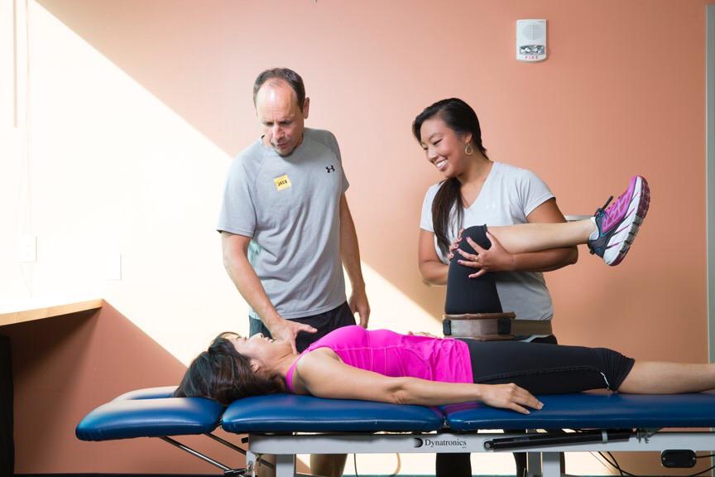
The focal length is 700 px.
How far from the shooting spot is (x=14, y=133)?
9.95 ft

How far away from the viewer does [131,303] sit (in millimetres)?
3008

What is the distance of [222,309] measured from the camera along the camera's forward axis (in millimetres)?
2996

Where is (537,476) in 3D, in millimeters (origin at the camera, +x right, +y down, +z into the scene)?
(493, 651, 1906)

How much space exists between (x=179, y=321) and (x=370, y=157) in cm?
108

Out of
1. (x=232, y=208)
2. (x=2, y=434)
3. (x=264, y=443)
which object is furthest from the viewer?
(x=2, y=434)

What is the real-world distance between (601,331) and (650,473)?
0.62 m

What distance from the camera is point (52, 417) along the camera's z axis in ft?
9.92

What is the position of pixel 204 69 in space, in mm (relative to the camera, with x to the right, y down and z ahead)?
(-665, -733, 3031)

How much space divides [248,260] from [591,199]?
1549 millimetres

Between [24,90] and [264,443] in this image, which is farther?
[24,90]

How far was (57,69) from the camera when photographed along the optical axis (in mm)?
3043

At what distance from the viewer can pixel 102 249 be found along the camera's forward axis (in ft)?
9.90

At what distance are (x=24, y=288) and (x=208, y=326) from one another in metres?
0.82

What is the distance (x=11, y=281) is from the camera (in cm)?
301

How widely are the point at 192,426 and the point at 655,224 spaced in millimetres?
2214

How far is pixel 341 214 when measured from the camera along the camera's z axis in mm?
2445

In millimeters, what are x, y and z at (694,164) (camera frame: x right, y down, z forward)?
(1428, -314, 2947)

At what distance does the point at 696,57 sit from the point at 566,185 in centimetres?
76

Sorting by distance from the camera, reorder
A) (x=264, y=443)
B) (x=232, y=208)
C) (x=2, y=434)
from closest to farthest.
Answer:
1. (x=264, y=443)
2. (x=232, y=208)
3. (x=2, y=434)

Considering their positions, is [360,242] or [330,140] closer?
[330,140]

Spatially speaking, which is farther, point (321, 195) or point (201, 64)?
point (201, 64)

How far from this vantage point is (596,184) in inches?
116
